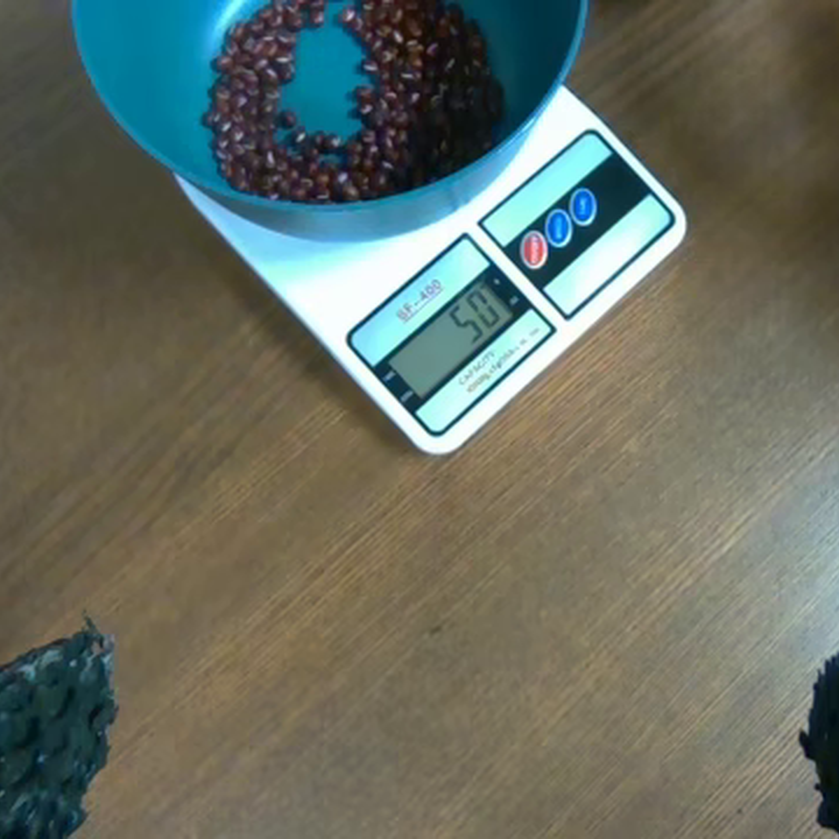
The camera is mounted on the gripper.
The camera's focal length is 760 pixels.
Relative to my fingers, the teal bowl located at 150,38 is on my left.
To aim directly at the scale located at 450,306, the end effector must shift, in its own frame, down.
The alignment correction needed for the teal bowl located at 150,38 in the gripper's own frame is 11.8 centimetres to the left and 7.7 centimetres up.
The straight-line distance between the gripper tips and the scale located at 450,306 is 23.1 centimetres.
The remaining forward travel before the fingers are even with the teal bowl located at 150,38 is 23.7 centimetres.
